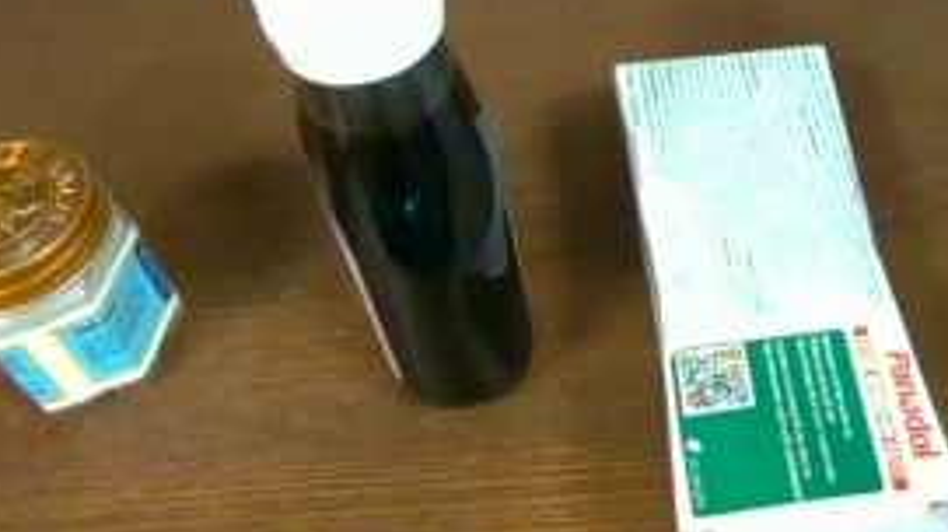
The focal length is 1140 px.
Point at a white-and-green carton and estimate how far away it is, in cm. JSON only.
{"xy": [816, 477], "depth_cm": 20.2}
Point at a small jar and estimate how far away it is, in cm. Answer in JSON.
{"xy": [22, 250], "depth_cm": 22.4}
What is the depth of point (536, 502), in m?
0.23
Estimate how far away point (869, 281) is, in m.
0.22
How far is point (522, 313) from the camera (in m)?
0.24
